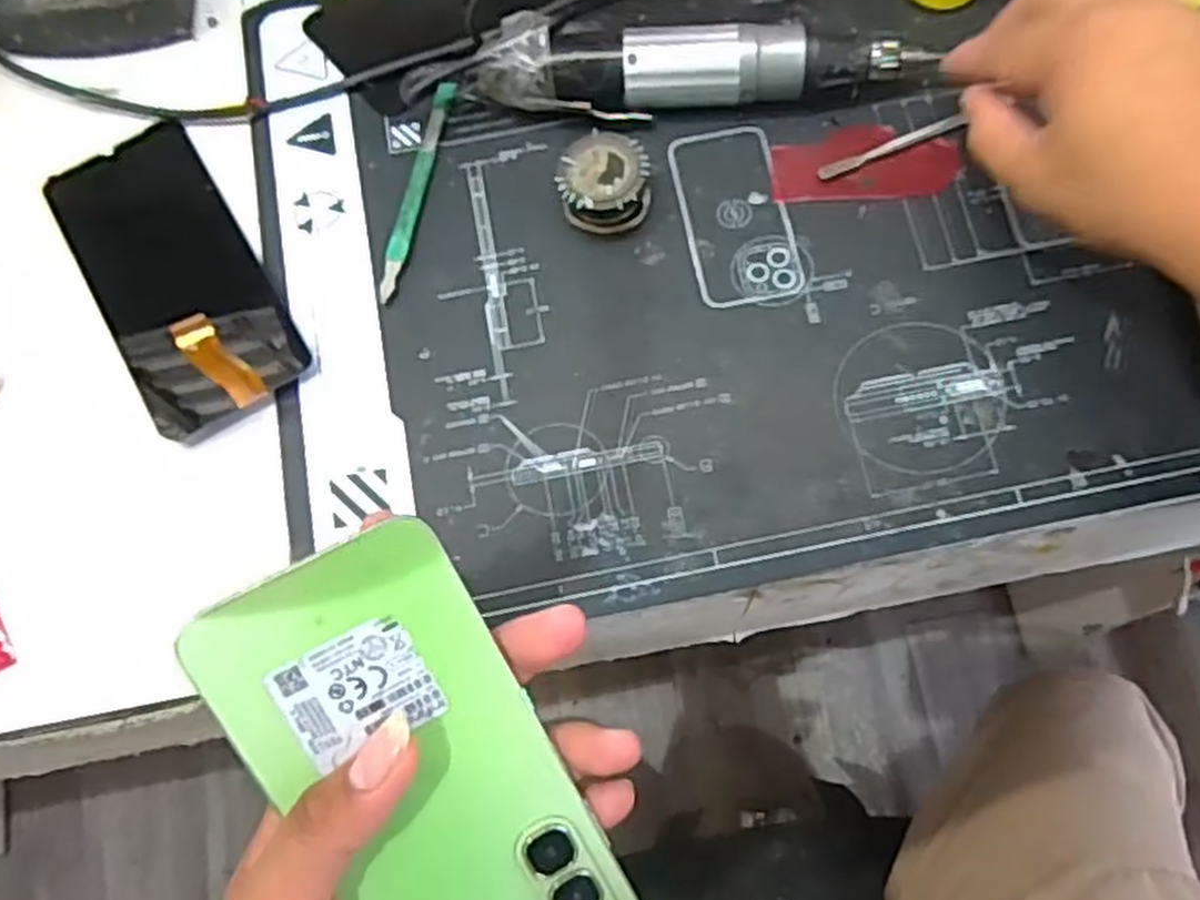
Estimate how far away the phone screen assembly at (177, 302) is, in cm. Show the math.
Opposite edges: (112, 150), (251, 412)
Real size ~ 12.8 cm
Size in pixels = sqrt((251 - 112)**2 + (412 - 150)**2) = 297 px
Focal length ~ 880 px
Distance = focal length * real size / size in pixels = 880 * 12.8 / 297 = 37.9 cm
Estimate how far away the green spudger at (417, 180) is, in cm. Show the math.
Opposite edges: (451, 81), (381, 303)
Real size ~ 10.8 cm
Size in pixels = sqrt((451 - 381)**2 + (303 - 81)**2) = 233 px
Distance = focal length * real size / size in pixels = 880 * 10.8 / 233 = 40.8 cm
